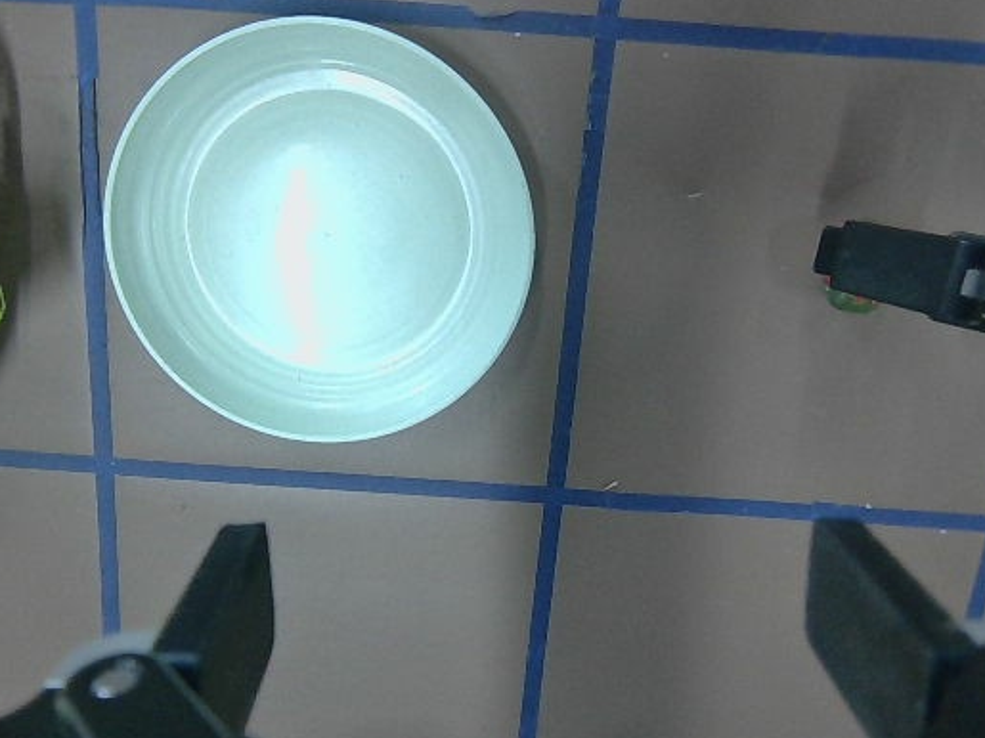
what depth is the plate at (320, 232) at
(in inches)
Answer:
16.8
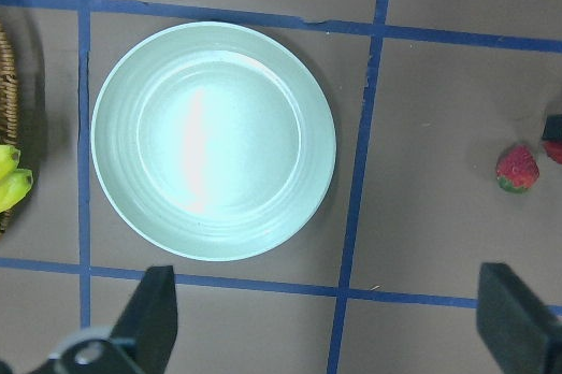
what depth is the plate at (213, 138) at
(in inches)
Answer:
16.6
